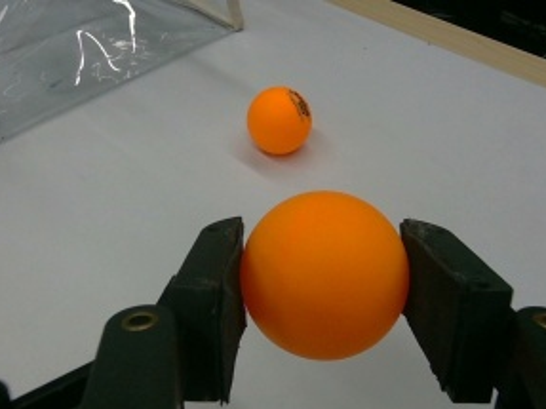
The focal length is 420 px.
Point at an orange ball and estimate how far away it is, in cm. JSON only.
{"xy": [278, 115], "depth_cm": 23.6}
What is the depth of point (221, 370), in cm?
7.4
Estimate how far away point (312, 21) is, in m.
0.381
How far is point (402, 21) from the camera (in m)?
0.433
